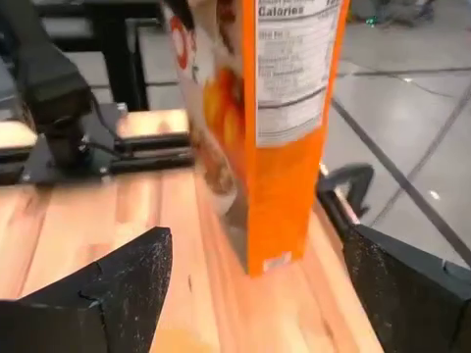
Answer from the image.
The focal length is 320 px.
Question: The gripper must shift which way to line up with the box at (264, 127), left or right?
Answer: right

Question: I'd like the distance from the camera to the box at (264, 127). (Unit: centimeters)
Answer: 23.0 centimetres

Question: In the tool frame, what's the up/down move from the current aim to the box at (264, 127)? (Unit: centimeters)
Answer: 1.0 centimetres up

